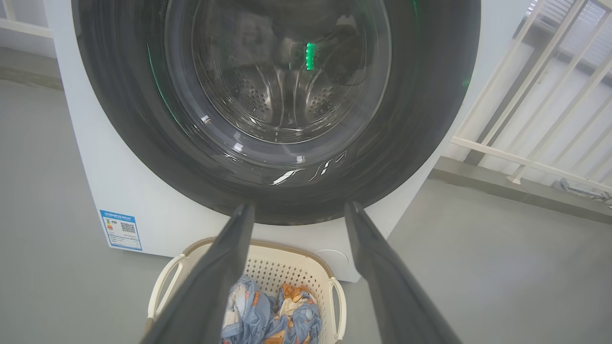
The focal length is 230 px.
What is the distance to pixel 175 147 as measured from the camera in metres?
0.354

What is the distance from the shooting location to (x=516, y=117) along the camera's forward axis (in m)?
1.297

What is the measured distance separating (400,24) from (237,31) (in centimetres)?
21.9

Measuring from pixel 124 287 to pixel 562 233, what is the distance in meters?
1.967

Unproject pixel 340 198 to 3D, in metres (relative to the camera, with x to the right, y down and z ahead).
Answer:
(0.057, 0.024, 0.392)

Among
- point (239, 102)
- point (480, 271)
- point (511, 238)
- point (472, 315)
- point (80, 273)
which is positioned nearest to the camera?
point (239, 102)

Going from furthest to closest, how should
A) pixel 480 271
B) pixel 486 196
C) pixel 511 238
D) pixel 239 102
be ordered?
pixel 486 196
pixel 511 238
pixel 480 271
pixel 239 102

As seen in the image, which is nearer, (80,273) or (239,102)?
(239,102)

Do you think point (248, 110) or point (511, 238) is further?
point (511, 238)

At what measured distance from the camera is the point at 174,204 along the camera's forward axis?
44.6 centimetres

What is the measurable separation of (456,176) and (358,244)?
61.50 inches

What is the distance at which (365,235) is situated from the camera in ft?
0.279

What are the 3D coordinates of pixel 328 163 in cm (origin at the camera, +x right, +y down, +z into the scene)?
(3.8, -3.6, 39.4)

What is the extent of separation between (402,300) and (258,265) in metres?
0.496

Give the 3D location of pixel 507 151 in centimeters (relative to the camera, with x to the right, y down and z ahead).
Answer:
(124.6, -21.1, 140.8)

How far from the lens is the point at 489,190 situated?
1.418m

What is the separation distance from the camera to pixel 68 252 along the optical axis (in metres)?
0.498

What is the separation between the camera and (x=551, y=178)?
1.473 metres

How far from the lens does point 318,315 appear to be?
0.460 metres

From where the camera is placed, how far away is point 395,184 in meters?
0.370

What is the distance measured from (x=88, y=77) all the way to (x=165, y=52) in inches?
4.07

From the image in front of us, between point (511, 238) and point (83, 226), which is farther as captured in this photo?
point (511, 238)

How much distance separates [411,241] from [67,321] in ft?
3.124
